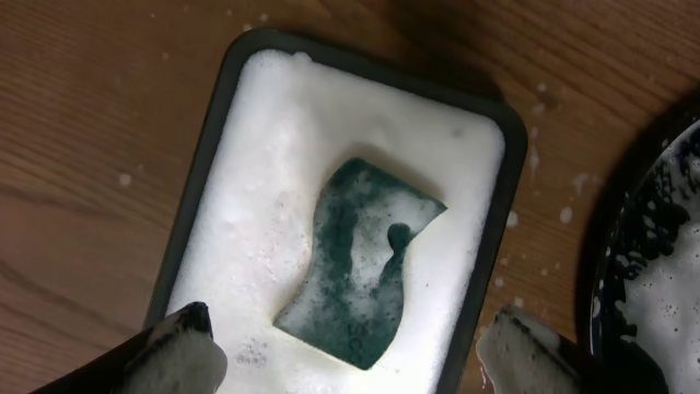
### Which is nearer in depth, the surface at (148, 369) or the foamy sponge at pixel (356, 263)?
surface at (148, 369)

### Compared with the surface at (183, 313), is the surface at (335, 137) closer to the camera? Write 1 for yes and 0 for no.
0

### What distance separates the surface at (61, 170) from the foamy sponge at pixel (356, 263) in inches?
8.0

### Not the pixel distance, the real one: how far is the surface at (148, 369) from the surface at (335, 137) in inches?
6.8

